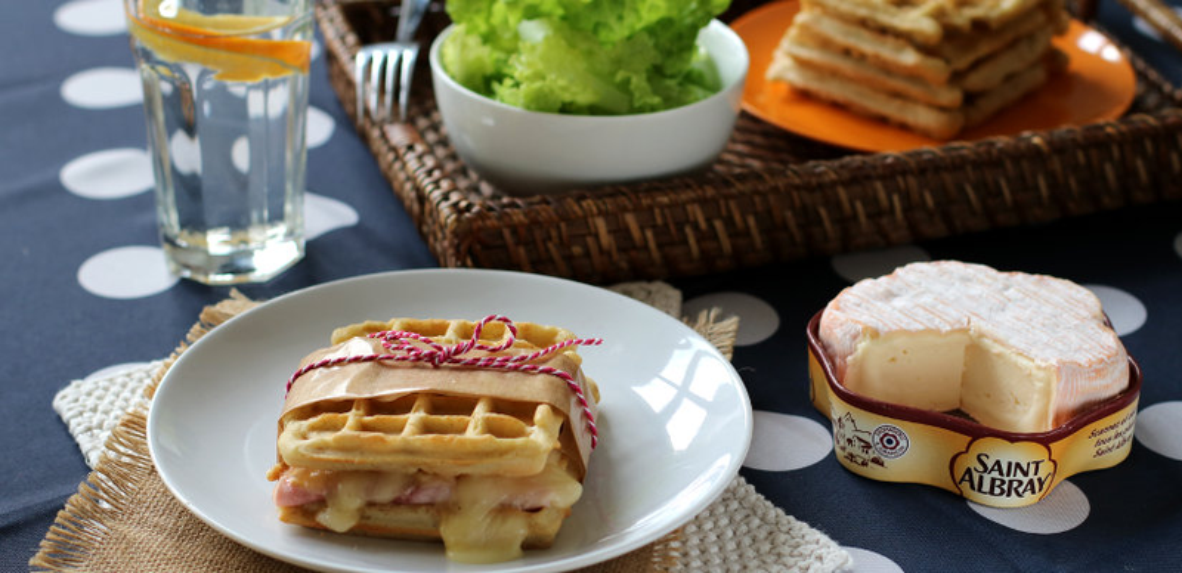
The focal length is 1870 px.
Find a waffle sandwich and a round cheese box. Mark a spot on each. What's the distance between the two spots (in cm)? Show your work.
Waffle sandwich: pixel (439, 436), depth: about 61.3 cm
Round cheese box: pixel (967, 442), depth: about 66.4 cm
Gap in the image plane: about 18.3 cm
Depth gap = 66.4 - 61.3 = 5.1 cm
Total distance = sqrt(gap in the image plane^2 + depth gap^2) = sqrt(18.3^2 + 5.1^2) = 19.0 cm
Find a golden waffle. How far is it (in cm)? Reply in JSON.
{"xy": [435, 414], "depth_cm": 64.4}
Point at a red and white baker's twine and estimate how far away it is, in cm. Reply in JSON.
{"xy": [458, 350], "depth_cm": 65.7}
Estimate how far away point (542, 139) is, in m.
0.814
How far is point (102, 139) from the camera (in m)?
0.949
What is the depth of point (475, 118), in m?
0.826
